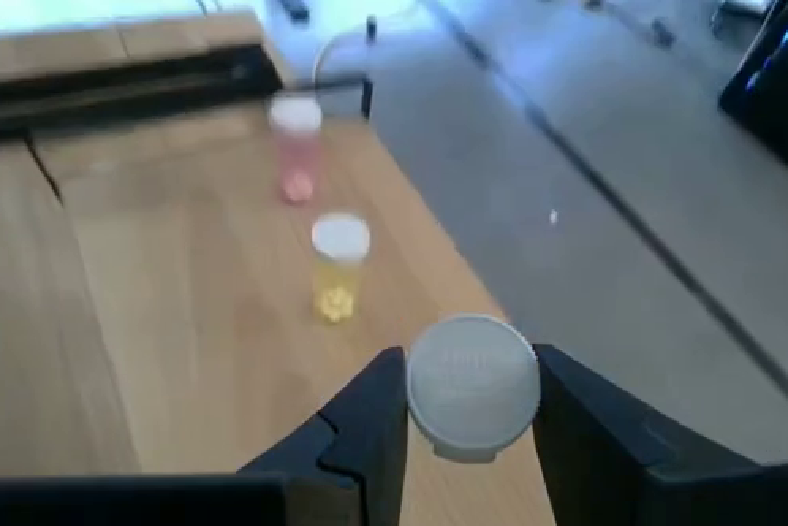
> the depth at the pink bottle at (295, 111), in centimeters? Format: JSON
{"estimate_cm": 27.1}
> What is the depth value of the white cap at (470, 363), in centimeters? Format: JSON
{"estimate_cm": 9.6}
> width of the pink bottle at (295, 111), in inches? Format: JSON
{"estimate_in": 0.9}
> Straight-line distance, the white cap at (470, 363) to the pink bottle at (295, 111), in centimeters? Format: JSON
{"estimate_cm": 21.7}
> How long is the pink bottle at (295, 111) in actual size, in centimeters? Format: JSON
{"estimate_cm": 6.5}
